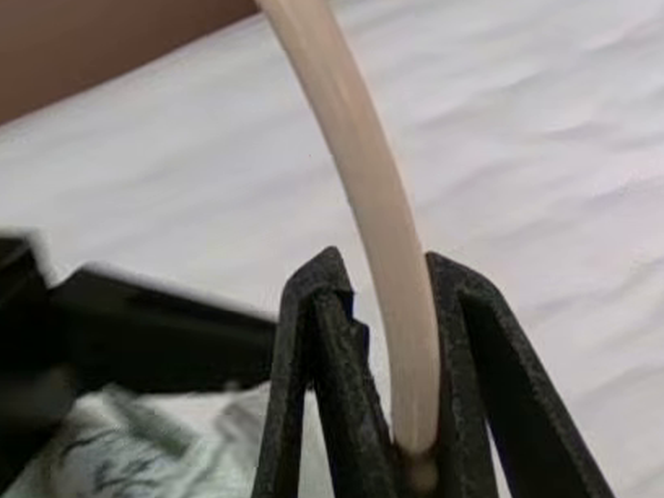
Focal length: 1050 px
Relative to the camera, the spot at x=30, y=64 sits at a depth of 65.1 in.
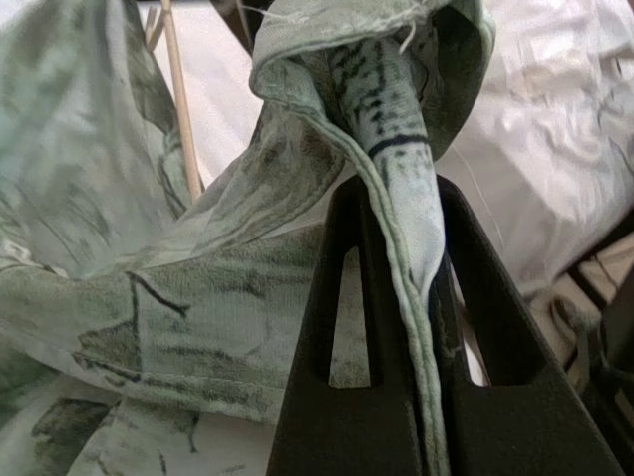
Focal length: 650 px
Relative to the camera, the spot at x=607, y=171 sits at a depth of 45.1 in.
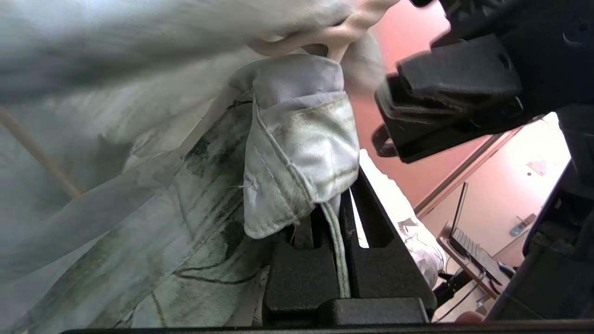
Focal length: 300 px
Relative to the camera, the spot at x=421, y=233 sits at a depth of 57.5 in.
